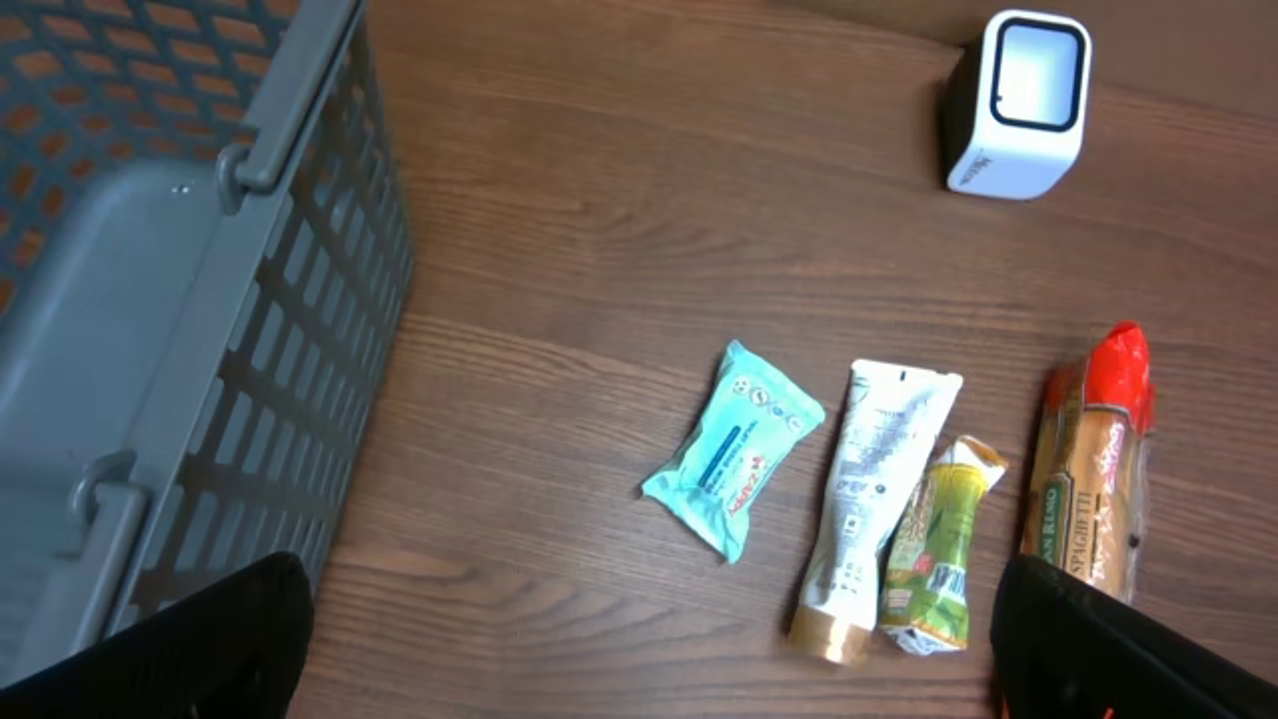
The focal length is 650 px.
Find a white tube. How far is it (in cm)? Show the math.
Location: (899, 396)
Edges: (807, 652), (909, 368)
Size in the image = √((909 - 807)² + (652 - 368)²) = 302 px
Physical size ≈ 21.1 cm
Distance = focal length × physical size / size in the image = 650 × 21.1 / 302 = 45.4 cm
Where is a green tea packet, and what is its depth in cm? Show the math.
Location: (925, 582)
Edges: (916, 654), (963, 437)
Size in the image = √((963 - 916)² + (654 - 437)²) = 222 px
Physical size ≈ 14.2 cm
Distance = focal length × physical size / size in the image = 650 × 14.2 / 222 = 41.6 cm
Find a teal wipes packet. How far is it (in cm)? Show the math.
Location: (761, 416)
Edges: (689, 525), (782, 373)
Size in the image = √((782 - 689)² + (525 - 373)²) = 178 px
Physical size ≈ 12.5 cm
Distance = focal length × physical size / size in the image = 650 × 12.5 / 178 = 45.6 cm
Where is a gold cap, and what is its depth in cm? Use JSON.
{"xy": [827, 638], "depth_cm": 39.0}
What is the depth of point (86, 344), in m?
0.419
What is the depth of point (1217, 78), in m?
0.587
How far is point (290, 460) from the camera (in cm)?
29.0
